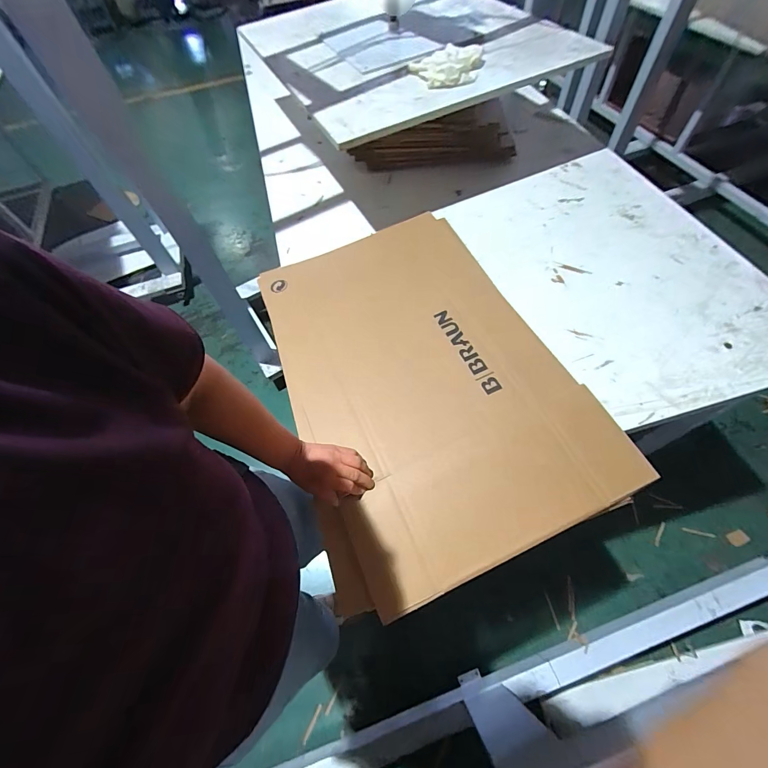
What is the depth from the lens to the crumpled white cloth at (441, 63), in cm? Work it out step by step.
Opposite edges: (408, 70), (483, 53)
Physical size across the view ~ 21.8 cm
Size in the image = sqrt((483 - 408)**2 + (70 - 53)**2) = 77 px
Focal length ~ 350 px
Distance = focal length * physical size / size in the image = 350 * 21.8 / 77 = 99.1 cm
